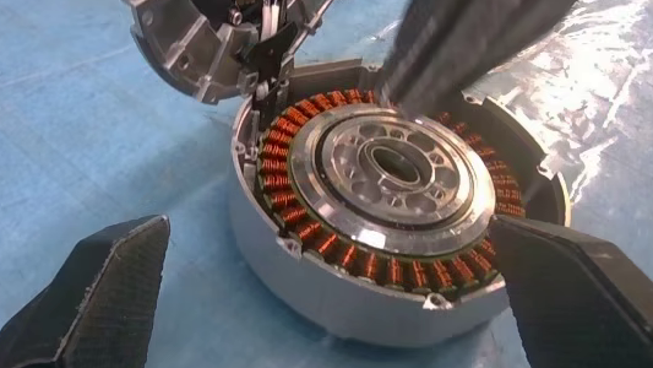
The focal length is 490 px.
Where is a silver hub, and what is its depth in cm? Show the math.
Location: (400, 184)
Endpoints: (289, 156), (494, 206)
Apparent span = √((494 - 289)² + (206 - 156)²) = 211 px
Actual span ≈ 5.7 cm
Distance = focal length × actual span / apparent span = 490 × 5.7 / 211 = 13.2 cm
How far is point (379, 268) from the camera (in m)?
0.115
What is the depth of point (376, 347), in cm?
13.2
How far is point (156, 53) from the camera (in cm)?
9.9
